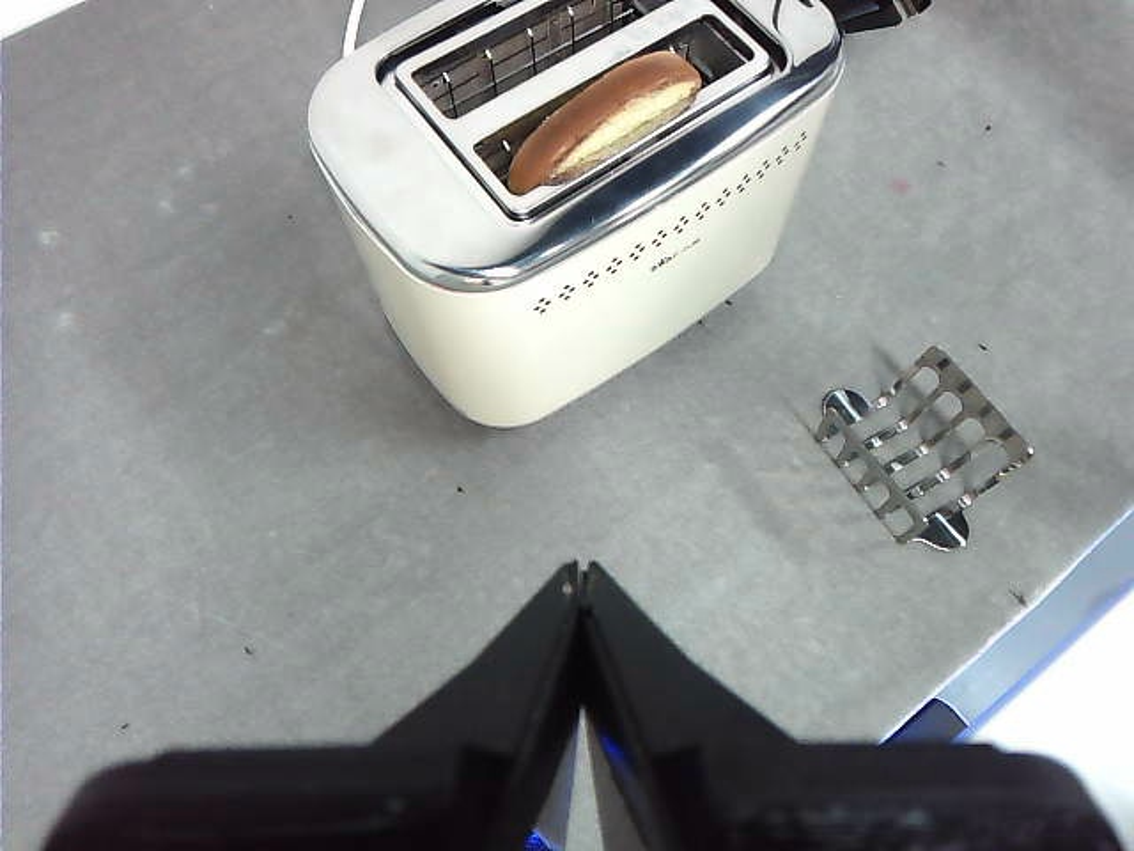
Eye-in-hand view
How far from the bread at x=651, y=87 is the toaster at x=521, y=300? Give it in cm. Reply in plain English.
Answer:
Straight-line distance, the toaster at x=521, y=300 to the bread at x=651, y=87: 11.6 cm.
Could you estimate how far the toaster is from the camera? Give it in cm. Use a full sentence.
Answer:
The camera is separated from the toaster by 35.7 cm.
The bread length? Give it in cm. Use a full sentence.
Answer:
Judging from the image, the bread is about 10.3 cm long.
